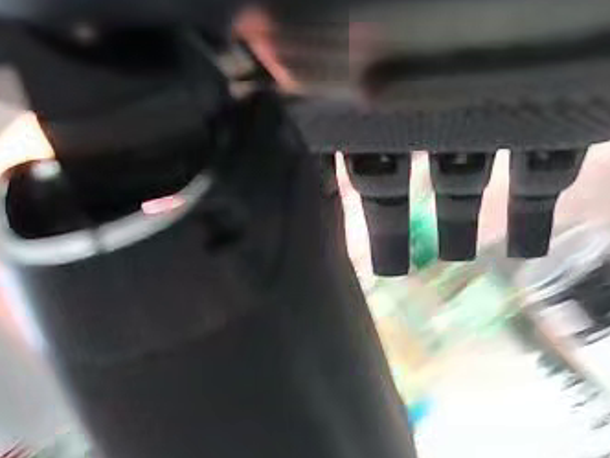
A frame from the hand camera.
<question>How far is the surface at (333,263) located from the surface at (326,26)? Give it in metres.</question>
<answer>~0.027 m</answer>
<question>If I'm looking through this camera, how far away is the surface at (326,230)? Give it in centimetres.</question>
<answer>It's 6.5 cm away.</answer>
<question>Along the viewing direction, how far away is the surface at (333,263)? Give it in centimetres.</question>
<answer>6.6 cm, roughly.</answer>
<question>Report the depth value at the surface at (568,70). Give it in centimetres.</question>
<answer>5.1 cm or so.</answer>
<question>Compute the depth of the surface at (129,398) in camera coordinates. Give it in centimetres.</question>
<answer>Estimated at 6.2 cm.</answer>
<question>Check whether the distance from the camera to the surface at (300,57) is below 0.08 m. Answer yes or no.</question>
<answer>yes</answer>
